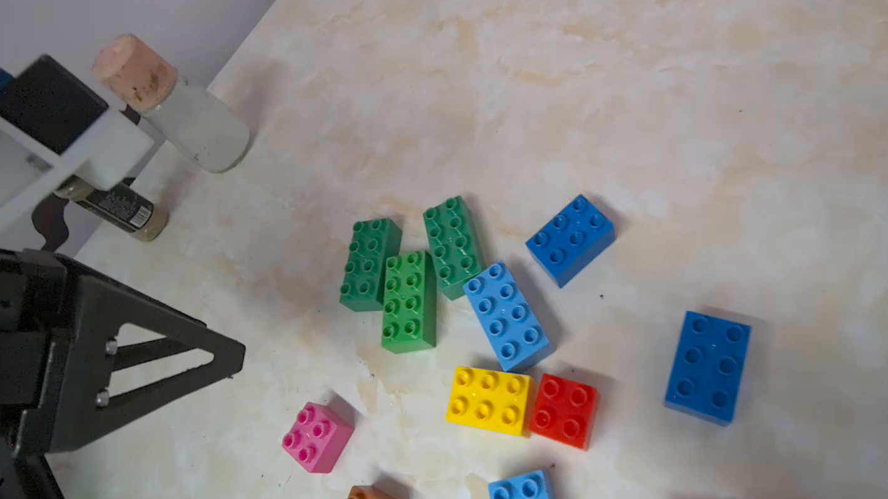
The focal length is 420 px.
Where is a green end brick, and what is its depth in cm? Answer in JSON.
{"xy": [375, 234], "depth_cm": 32.9}
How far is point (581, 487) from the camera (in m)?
0.237
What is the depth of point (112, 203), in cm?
41.6
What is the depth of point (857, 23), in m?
0.288
